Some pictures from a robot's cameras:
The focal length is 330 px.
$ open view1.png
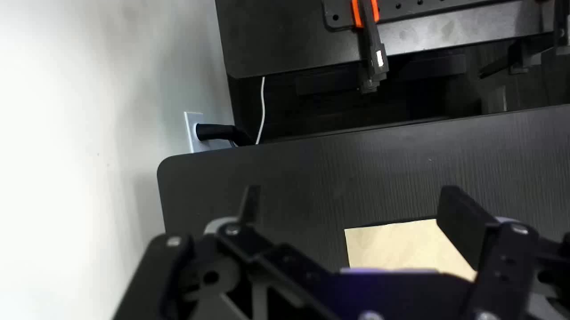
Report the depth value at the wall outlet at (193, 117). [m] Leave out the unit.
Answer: 0.758
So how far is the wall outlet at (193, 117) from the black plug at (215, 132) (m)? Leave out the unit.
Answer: 0.072
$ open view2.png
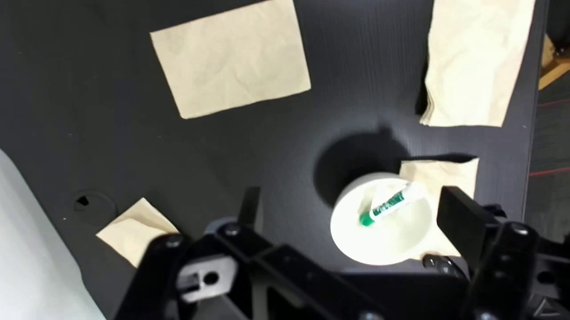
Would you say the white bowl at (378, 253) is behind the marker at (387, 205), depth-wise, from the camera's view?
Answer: Yes
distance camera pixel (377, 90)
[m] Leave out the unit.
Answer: 0.394
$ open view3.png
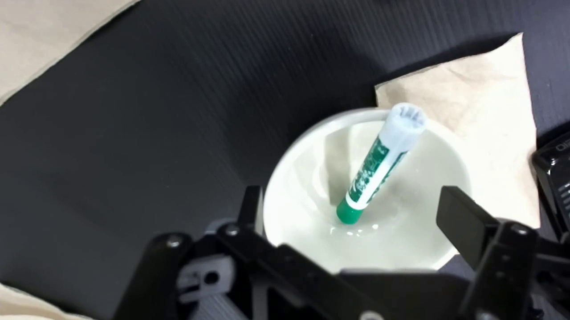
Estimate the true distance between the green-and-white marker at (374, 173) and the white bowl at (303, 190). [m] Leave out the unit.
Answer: 0.066
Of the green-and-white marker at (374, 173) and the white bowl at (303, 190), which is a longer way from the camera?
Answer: white bowl
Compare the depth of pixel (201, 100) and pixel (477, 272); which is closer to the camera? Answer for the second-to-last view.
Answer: pixel (477, 272)
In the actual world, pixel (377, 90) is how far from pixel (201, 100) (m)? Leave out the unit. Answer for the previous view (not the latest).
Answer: 0.215
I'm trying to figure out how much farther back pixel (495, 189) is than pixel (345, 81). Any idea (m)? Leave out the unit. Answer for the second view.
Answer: 0.060
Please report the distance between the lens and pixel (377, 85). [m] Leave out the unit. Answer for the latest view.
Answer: 0.227
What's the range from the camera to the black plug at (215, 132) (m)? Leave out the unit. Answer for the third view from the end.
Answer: 0.810
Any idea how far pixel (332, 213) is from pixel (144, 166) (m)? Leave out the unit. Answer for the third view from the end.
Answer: 0.341
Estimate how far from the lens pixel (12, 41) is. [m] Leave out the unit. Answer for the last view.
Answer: 0.207
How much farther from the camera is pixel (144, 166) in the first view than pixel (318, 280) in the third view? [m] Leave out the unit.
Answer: 0.487
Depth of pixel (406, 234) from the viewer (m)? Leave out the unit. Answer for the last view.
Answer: 0.250
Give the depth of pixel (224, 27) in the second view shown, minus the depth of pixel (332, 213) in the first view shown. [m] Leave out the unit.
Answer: -0.086
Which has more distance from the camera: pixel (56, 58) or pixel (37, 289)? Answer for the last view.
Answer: pixel (37, 289)
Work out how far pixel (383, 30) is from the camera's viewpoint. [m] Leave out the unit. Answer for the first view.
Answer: 0.515
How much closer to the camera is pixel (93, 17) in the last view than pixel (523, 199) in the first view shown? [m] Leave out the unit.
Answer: 0.217
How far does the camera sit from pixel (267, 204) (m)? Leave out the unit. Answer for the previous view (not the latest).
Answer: 0.471
